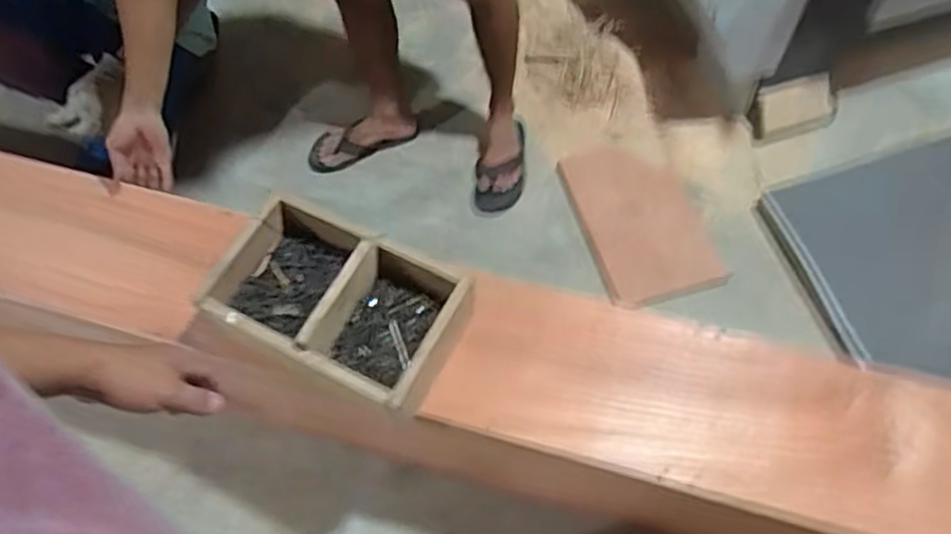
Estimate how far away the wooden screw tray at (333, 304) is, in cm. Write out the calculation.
Edges: (225, 253), (448, 355)
Physical span ≈ 35.3 cm
Apparent span = sqrt((448 - 225)^2 + (355 - 253)^2) = 245 px
Focal length ≈ 720 px
Distance from the camera = focal length * physical span / apparent span = 720 * 35.3 / 245 = 103.7 cm
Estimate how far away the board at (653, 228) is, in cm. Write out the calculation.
Edges: (608, 148), (673, 298)
Physical span ≈ 37.7 cm
Apparent span = sqrt((673 - 608)^2 + (298 - 148)^2) = 163 px
Distance from the camera = focal length * physical span / apparent span = 720 * 37.7 / 163 = 166.5 cm
